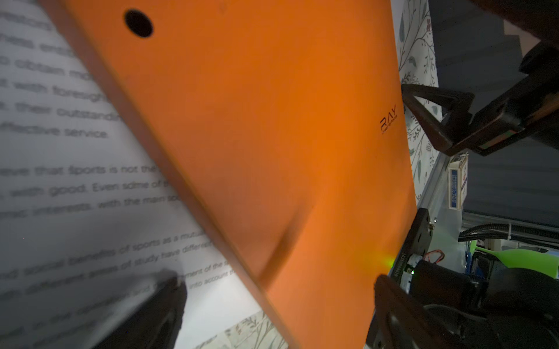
**Question:** A vertical line sweeps across the photo from left to right. Which does it reach last, the files near x=75, y=181 or the small dark logo near x=388, y=119?
**Answer:** the small dark logo

**Question:** Suppose I rotate this shot 90° clockwise to make it portrait. Will the folder near x=272, y=135 sit lower or higher in the frame than the small dark logo near x=388, y=119?
**Answer:** higher

**Question:** In the camera image, which way should you move to go from the folder near x=272, y=135 toward the files near x=75, y=181, right or left?
**Answer:** left

